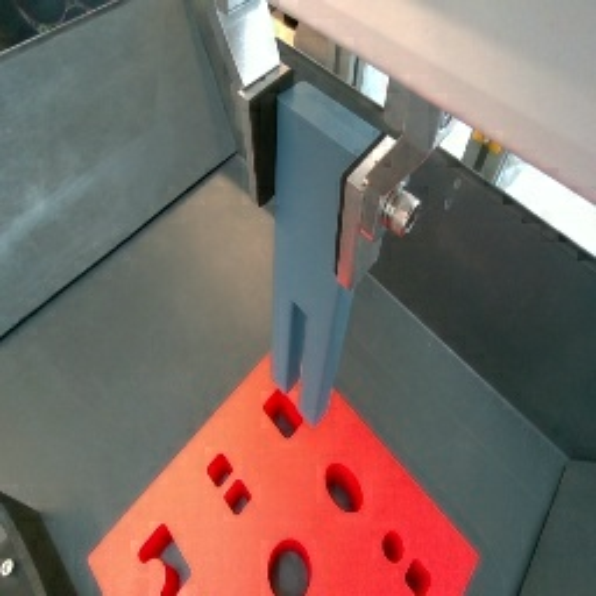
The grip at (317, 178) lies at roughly 129 mm from the camera.
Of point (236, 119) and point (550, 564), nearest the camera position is point (550, 564).
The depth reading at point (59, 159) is 456 mm.
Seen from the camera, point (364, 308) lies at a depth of 461 mm.
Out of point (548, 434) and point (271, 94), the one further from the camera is point (548, 434).
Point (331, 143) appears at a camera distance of 119 mm.
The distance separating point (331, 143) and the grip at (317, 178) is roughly 13 mm.
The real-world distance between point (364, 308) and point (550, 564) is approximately 259 mm.
